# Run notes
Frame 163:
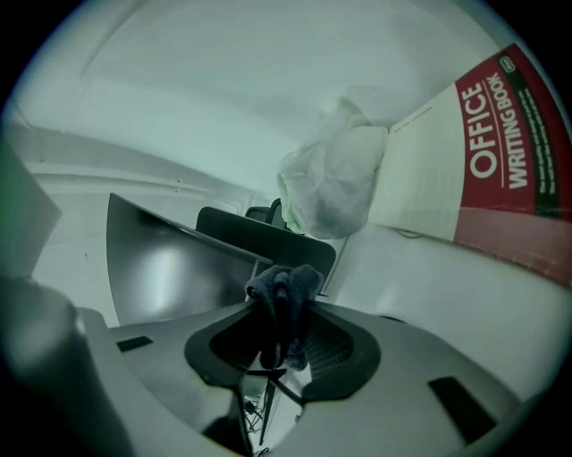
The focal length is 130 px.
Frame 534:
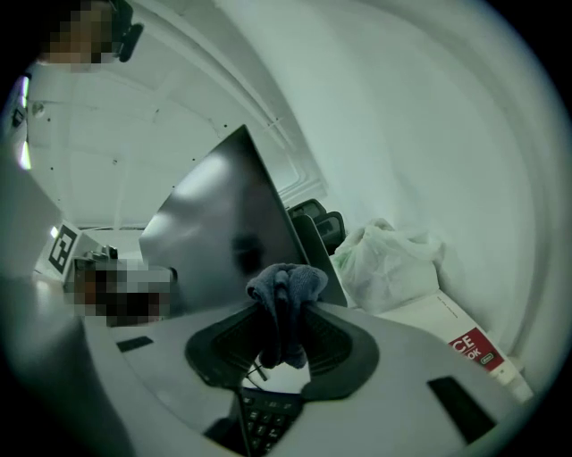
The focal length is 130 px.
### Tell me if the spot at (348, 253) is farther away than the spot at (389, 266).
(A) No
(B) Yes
B

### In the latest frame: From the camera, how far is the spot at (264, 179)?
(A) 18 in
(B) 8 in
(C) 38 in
B

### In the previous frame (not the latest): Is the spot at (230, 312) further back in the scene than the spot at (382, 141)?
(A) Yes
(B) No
B

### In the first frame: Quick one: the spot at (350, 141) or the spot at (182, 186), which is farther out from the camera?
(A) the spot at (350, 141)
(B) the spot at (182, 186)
B

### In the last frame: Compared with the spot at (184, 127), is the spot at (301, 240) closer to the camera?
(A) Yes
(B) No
A

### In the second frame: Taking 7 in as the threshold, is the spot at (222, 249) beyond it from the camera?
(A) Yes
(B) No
A

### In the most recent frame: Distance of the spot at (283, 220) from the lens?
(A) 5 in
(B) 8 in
B

